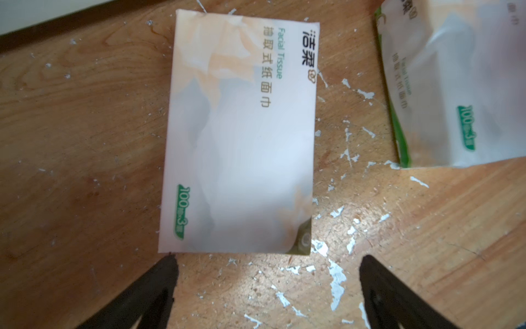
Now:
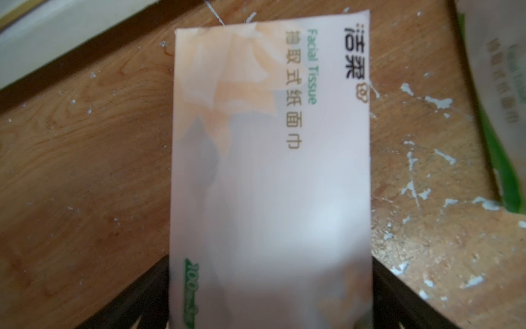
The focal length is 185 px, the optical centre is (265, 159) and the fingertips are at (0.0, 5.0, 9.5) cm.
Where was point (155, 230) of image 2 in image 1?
[138, 188]
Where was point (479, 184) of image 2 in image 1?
[389, 151]
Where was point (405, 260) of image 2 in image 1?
[341, 205]
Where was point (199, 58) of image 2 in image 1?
[197, 34]
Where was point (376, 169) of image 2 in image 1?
[324, 140]
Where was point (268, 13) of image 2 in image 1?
[246, 11]
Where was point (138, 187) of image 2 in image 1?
[120, 150]
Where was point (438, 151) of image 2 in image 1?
[364, 128]
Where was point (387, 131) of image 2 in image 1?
[332, 112]
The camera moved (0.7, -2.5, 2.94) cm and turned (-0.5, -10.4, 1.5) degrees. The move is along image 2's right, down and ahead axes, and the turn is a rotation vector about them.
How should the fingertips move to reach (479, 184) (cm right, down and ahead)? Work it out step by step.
Same point in image 1: (389, 151)
Lens distortion: small
Without the rotation = (389, 151) rotated by (0.5, 10.4, -1.5) degrees = (445, 144)
Disparity in y = 144 - 184 = -40 px
Pixels from centre = 144 - 159 = -15 px
Depth = (focal length * move down - pixels from centre * move ahead) / disparity = (185 * (-2.5) - (-15) * 2.94) / (-40) = (-462.5 - (-44.1)) / (-40) = -418.4 / (-40) = 10.5 cm
Right of the camera = (x - centre x) * depth / focal length = (479 - 265) * 10.5 / 185 = 12.1 cm
Down from the camera = (y - centre y) * depth / focal length = (184 - 159) * 10.5 / 185 = 1.4 cm
From the fingertips = (right, down, depth) - fingertips = (12.1, 1.4, 10.5) - (0.0, 5.0, 9.5) = (12.1, -3.6, 1.0) cm
Between the fingers? no
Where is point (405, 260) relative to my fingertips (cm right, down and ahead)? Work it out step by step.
Same point in image 1: (341, 205)
Lens distortion: small
Without the rotation = (341, 205) rotated by (0.5, 10.4, -1.5) degrees = (385, 205)
Disparity in y = 205 - 260 = -55 px
Pixels from centre = 205 - 159 = 46 px
Depth = (focal length * move down - pixels from centre * move ahead) / disparity = (185 * (-2.5) - 46 * 2.94) / (-55) = (-462.5 - 135.24) / (-55) = -597.74 / (-55) = 10.9 cm
Right of the camera ~ 8.3 cm
Down from the camera ~ 5.6 cm
From the fingertips = (right, down, depth) - fingertips = (8.3, 5.6, 10.9) - (0.0, 5.0, 9.5) = (8.3, 0.6, 1.4) cm
Between the fingers? no
